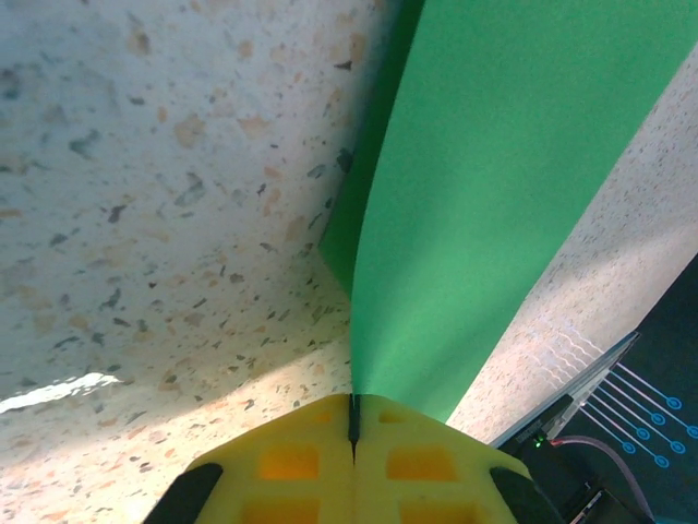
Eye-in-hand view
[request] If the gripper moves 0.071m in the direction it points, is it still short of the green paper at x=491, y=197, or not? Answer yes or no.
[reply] No.
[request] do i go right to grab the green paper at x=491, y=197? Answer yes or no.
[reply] Yes.
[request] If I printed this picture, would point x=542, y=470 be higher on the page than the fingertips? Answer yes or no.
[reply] No.
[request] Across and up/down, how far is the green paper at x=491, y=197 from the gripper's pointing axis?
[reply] 0.034m right, then 0.039m up.
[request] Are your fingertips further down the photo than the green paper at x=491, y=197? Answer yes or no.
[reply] Yes.
